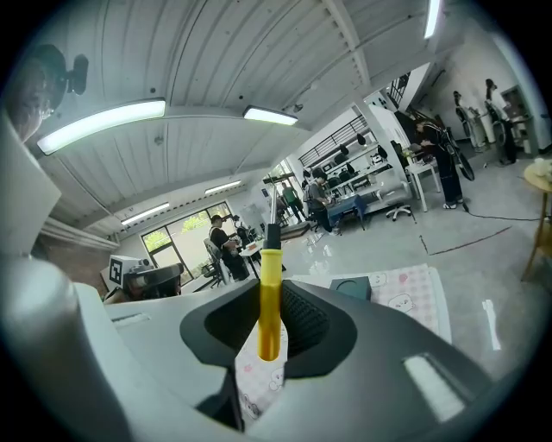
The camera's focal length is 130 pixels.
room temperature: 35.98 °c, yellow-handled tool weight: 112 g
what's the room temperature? 35.98 °c
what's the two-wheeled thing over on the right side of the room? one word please bicycle
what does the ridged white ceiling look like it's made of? it looks like it's made of corrugated metal sheets.
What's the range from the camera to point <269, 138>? About 3.02 meters
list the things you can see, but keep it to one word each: gripper, people, lights, ceiling, windows, table, stool, floor, cloth
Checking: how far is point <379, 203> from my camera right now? About 2.58 meters
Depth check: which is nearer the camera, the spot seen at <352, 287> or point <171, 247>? The spot seen at <352, 287>
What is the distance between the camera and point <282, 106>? About 2.04 meters
